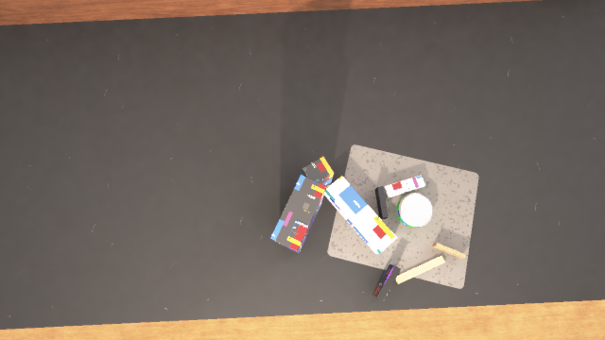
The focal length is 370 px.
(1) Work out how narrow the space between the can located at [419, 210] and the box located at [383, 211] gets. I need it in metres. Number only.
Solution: 0.030
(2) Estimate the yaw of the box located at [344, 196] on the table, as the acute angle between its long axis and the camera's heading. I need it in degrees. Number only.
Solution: 38
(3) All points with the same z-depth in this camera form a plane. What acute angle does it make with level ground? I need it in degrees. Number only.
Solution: 14
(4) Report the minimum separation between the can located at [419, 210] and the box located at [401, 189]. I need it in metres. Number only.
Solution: 0.008
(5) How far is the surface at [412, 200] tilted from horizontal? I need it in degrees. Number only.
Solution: 1
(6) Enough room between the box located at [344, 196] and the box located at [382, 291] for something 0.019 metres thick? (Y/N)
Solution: Y
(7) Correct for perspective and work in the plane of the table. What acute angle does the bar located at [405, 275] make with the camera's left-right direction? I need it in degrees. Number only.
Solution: 23
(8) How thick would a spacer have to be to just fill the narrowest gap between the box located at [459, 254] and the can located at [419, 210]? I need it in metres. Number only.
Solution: 0.050
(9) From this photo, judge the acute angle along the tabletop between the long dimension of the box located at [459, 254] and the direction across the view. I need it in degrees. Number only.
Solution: 23
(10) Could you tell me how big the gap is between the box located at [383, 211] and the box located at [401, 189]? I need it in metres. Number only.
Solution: 0.008
